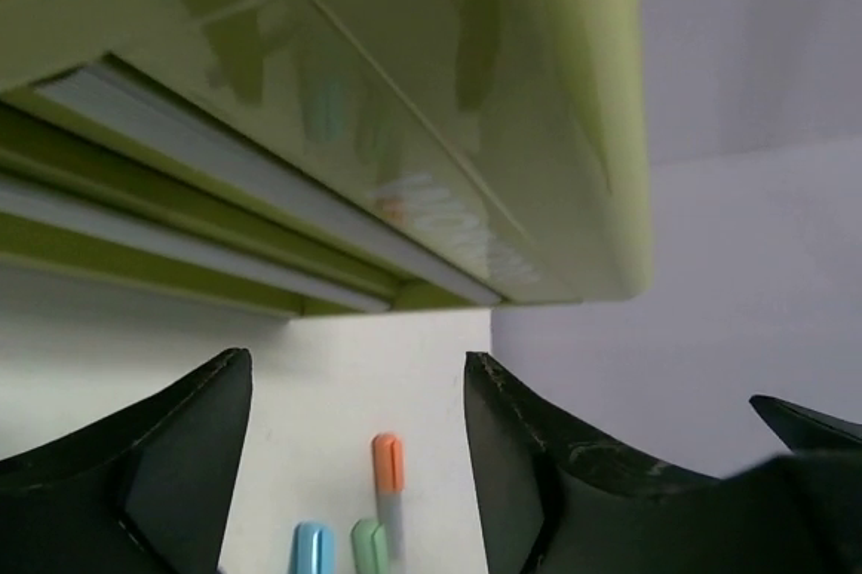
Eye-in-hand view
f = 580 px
the orange highlighter at pixel x=385, y=447 offset from the gripper tips along pointing direction - 4.7 inches
sideways move to the orange highlighter at pixel x=385, y=447 - 0.5 inches right
the green highlighter at pixel x=368, y=536 camera range - 16.5 inches
